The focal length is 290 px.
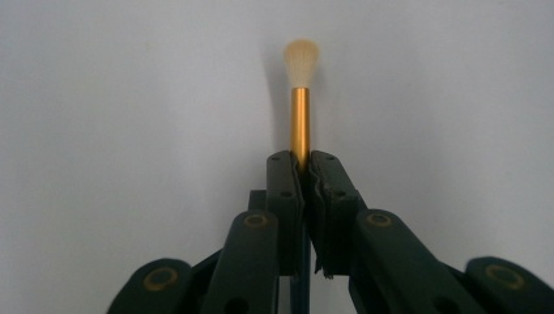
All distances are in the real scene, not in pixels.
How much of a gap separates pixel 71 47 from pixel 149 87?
33 millimetres

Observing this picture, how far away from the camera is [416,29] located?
12.4 centimetres

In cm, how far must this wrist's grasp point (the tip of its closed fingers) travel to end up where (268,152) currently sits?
1.6

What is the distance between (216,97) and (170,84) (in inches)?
0.74

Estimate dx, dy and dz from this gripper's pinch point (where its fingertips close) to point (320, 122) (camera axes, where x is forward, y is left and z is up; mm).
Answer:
(8, -10, 21)

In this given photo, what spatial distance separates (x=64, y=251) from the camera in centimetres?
11.0

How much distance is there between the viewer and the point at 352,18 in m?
0.121

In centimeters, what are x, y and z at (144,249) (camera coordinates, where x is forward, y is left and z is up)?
(11.3, 5.3, -3.7)

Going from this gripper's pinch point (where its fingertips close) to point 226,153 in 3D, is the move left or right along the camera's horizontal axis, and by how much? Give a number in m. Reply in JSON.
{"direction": "left", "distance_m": 0.029}

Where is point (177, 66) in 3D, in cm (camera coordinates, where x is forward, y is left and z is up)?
(11.4, 4.0, 3.7)

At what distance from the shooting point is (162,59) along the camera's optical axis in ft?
0.373

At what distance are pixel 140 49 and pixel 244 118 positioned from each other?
0.050m

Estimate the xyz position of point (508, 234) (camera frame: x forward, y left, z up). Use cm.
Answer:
(12.9, -10.6, -3.6)

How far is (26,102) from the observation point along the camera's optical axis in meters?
0.109

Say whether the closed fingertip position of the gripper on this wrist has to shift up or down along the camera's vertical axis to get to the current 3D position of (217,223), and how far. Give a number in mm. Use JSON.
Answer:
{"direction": "down", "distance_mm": 20}

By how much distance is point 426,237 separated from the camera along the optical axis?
0.125m

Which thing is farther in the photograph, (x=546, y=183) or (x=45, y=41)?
(x=546, y=183)

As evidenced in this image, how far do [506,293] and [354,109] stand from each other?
3.38 inches

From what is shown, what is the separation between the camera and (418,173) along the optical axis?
12.4 cm

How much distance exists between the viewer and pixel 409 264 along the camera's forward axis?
2.04 inches

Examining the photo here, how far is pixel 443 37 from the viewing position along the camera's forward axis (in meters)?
0.125

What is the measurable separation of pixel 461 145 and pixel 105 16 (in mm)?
160

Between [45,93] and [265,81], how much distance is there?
0.282 ft
